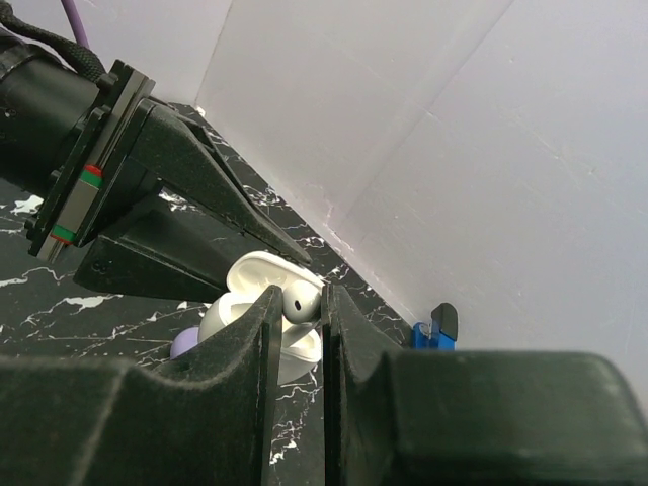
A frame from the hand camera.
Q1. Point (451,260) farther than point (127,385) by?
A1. Around 52.1 cm

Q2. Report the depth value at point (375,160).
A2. Around 59.7 cm

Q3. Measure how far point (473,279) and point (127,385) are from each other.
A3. Around 55.2 cm

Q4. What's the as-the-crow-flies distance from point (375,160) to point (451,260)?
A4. Around 18.4 cm

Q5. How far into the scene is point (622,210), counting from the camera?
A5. Around 43.7 cm

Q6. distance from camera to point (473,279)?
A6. Around 53.8 cm

